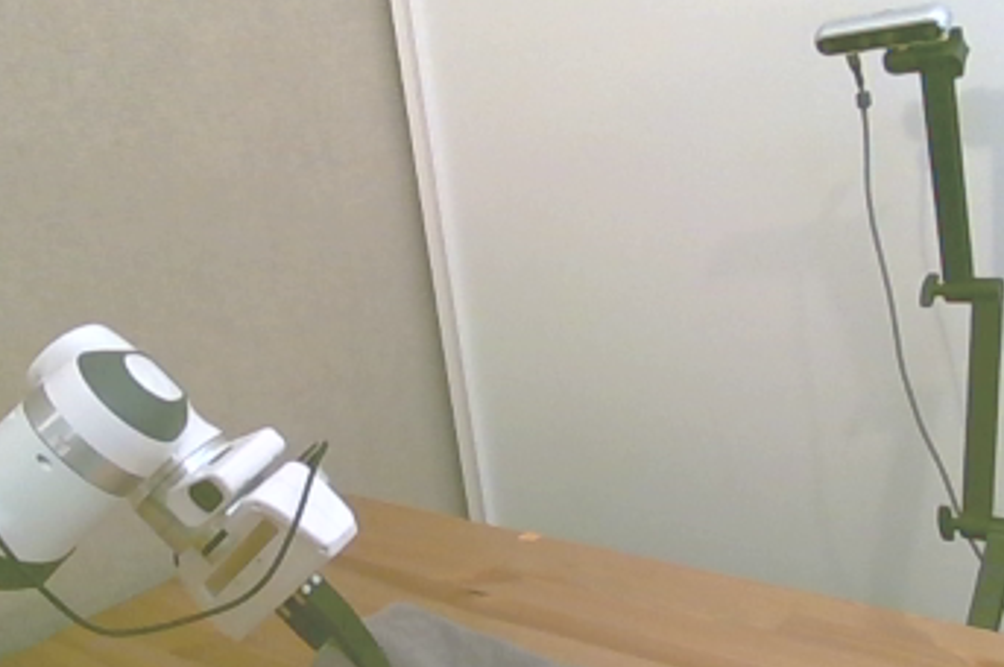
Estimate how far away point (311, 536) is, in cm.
80.7
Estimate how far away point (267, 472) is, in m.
0.831
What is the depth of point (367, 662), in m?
0.876
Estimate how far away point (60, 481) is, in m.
0.752
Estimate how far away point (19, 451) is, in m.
0.752
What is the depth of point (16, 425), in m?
0.762
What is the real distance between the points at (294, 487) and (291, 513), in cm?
2.2
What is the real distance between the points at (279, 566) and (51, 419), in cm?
19.6
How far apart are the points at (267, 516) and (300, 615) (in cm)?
10.2
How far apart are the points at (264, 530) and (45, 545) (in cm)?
14.9
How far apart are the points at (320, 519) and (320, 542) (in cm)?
1.6
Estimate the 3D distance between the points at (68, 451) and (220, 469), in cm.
10.7
